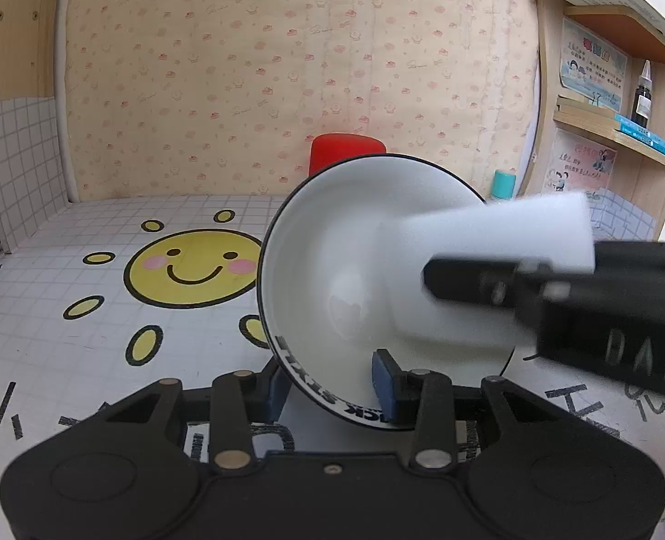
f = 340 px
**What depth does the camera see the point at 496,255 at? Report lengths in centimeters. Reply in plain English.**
The distance between the lens and the point at 496,255 is 11.5 cm.

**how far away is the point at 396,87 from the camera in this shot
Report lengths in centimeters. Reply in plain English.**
In camera coordinates, the point at 396,87 has a depth of 32.0 cm.

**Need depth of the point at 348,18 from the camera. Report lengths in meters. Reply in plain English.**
Looking through the camera, the point at 348,18 is about 0.275 m away.

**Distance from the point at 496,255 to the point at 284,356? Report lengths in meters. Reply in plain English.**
A straight line from the point at 284,356 to the point at 496,255 would be 0.084 m long.

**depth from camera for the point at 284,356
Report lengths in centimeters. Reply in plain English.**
The point at 284,356 is at a depth of 11.2 cm.

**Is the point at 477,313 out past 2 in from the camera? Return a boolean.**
true

